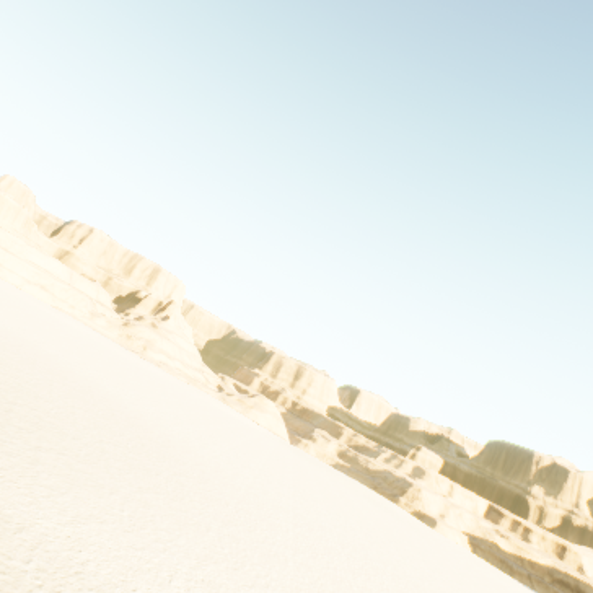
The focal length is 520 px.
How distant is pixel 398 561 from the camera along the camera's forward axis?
36.2 metres

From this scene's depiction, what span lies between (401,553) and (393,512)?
38.0 metres

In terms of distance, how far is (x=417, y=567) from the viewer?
1524 inches

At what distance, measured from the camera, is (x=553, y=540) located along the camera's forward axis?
9194cm

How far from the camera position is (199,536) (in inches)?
629

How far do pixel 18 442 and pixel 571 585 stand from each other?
8995 centimetres

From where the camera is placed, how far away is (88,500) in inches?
517

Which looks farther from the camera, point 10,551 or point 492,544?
point 492,544

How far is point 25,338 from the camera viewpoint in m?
34.0

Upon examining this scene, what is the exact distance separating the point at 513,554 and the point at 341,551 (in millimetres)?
70547

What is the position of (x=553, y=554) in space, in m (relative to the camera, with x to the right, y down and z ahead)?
(35.88, 36.40, 90.44)

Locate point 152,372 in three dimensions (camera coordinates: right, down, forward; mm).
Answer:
(-21982, 10998, 77800)

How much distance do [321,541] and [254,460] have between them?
17695 millimetres

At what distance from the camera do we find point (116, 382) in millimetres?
40290

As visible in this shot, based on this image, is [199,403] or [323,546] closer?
[323,546]

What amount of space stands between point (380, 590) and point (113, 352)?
5500 cm

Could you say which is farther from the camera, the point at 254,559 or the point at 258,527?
the point at 258,527

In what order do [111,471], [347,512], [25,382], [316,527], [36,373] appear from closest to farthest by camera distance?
[111,471], [25,382], [36,373], [316,527], [347,512]

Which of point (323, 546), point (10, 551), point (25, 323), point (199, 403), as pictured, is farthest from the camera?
point (199, 403)

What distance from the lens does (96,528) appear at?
11897 mm

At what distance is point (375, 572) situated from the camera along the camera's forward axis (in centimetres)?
2759

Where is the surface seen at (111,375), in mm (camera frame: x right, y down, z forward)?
(-15527, 6417, 42687)

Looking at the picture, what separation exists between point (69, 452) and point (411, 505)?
7981 cm
